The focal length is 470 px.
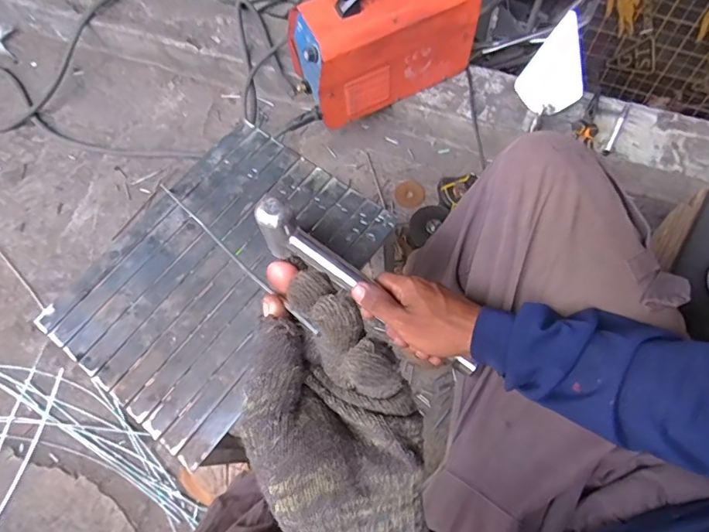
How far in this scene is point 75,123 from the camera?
111.9cm

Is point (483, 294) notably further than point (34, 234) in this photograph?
No

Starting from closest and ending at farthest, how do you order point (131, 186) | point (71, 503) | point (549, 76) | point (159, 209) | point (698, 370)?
point (698, 370) < point (159, 209) < point (71, 503) < point (549, 76) < point (131, 186)

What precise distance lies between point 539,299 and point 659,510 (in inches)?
7.44

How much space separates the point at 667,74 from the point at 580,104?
0.650ft

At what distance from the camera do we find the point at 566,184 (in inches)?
17.44

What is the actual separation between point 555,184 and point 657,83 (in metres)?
0.752

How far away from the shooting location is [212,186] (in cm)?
57.9

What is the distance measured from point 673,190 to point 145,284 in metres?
0.948

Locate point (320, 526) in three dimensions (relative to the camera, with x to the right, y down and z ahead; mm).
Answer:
(-15, 118, 214)

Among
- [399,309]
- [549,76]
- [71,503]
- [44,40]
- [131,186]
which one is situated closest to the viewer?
[399,309]

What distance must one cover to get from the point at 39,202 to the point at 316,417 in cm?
108.8

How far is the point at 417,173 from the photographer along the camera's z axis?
101.8 cm

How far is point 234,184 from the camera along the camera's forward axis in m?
0.578

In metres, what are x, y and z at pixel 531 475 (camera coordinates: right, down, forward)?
(0.150, 0.178, 0.399)

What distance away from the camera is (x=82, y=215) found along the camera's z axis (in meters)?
1.025

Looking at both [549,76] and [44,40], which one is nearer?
[549,76]

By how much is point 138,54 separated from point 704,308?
1230mm

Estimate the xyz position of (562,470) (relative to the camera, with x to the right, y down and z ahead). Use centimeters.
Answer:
(17.4, 17.1, 39.3)

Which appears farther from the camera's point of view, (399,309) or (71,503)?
(71,503)

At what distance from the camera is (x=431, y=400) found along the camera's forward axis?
844 millimetres

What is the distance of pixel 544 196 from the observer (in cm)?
44.9

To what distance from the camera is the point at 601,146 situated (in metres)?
0.907
